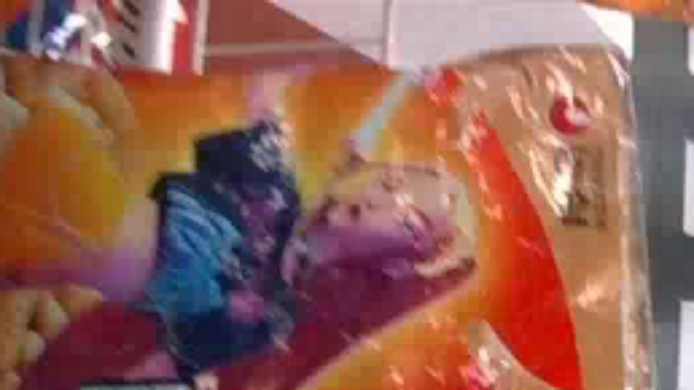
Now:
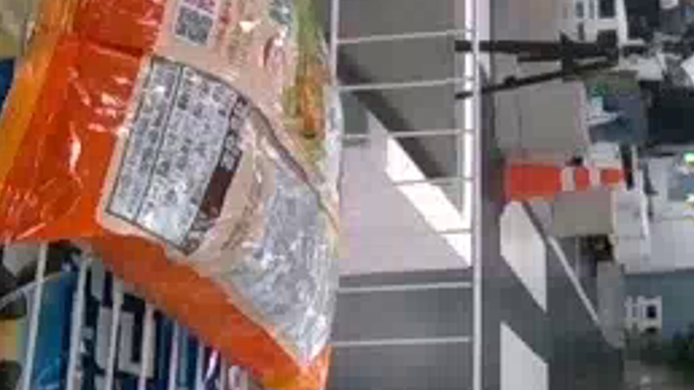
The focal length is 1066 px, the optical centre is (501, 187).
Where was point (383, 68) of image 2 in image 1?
out of view
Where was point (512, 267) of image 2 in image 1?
out of view
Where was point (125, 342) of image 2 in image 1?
out of view
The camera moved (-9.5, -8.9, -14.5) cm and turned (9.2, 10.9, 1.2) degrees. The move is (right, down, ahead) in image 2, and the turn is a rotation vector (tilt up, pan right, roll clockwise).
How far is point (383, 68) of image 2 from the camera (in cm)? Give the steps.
In image 1: out of view, so can't triangulate
Depth by eye ≈ 140.0 cm
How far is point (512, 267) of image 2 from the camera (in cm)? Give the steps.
In image 1: out of view, so can't triangulate
Depth by eye ≈ 662.2 cm
